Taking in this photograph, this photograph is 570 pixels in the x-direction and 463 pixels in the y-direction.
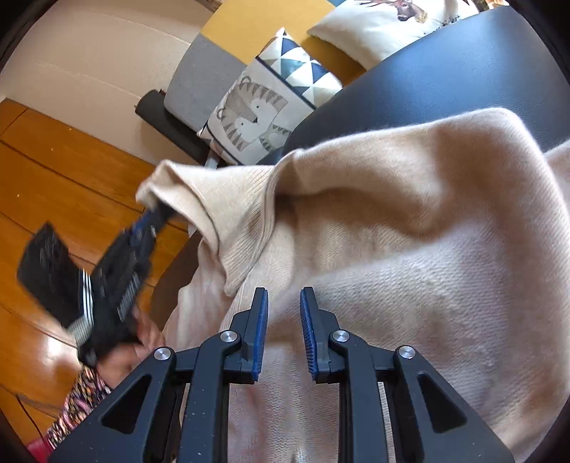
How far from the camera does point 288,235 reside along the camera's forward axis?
0.573ft

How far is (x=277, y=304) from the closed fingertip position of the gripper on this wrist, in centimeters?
2.3

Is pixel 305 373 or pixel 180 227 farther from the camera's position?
pixel 180 227

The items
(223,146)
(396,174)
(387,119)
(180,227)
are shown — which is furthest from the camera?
(180,227)

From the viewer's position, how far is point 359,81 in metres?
0.203

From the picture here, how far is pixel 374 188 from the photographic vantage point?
0.110 m

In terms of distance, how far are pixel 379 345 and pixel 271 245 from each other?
115 millimetres

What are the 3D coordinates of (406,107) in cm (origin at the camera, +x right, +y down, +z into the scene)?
(10.6, -10.9, 13.8)

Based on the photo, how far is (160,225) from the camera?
0.552ft

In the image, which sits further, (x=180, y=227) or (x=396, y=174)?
(x=180, y=227)

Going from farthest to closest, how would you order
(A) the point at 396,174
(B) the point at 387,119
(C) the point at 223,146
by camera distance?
(C) the point at 223,146
(B) the point at 387,119
(A) the point at 396,174

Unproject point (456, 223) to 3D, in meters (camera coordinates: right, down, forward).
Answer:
(0.084, -0.007, 0.080)

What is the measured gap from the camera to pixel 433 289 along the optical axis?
77 mm

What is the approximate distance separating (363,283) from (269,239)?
0.093m

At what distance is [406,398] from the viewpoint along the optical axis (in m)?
0.047

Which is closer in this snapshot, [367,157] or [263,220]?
[367,157]

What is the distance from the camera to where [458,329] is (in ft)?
0.200

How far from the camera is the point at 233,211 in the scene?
177 millimetres

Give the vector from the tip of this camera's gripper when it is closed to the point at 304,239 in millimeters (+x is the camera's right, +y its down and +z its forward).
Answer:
(16, -35, 33)

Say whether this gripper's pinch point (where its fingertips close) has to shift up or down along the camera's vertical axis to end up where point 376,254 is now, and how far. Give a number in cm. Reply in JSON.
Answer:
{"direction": "up", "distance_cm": 2.8}

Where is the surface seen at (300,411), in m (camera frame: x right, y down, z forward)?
(0.011, 0.101, 0.098)

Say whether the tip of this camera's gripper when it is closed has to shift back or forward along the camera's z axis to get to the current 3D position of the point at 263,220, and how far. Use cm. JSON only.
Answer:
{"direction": "forward", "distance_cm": 4.5}

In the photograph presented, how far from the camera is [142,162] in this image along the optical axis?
1150mm

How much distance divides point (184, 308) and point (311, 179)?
11.88 inches

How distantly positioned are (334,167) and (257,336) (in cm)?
9.6

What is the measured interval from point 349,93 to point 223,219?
8.07 inches

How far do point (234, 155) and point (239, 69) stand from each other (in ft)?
1.062
